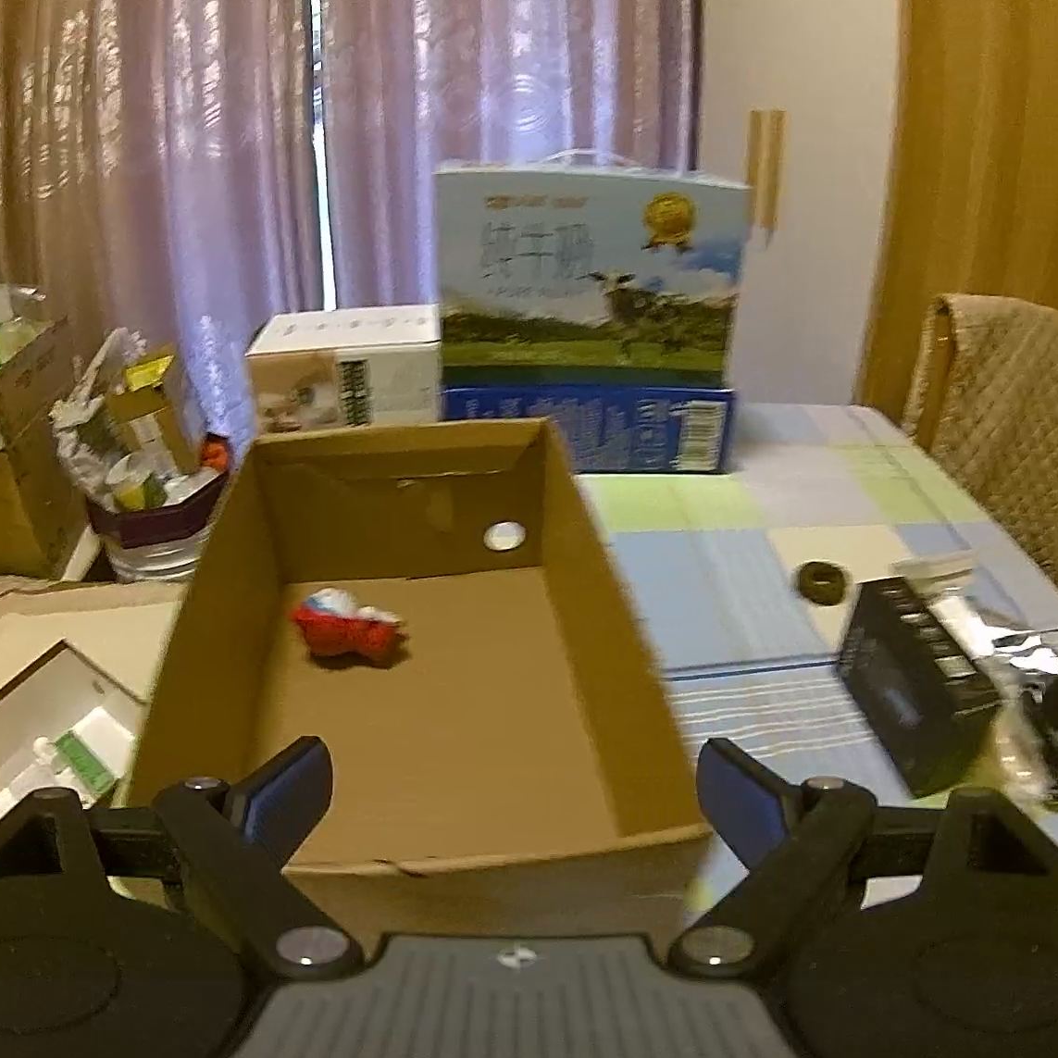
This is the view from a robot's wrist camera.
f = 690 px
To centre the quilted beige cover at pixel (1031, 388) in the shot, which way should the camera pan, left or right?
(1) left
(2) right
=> (2) right
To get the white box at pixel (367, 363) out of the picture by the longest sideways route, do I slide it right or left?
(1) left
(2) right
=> (2) right
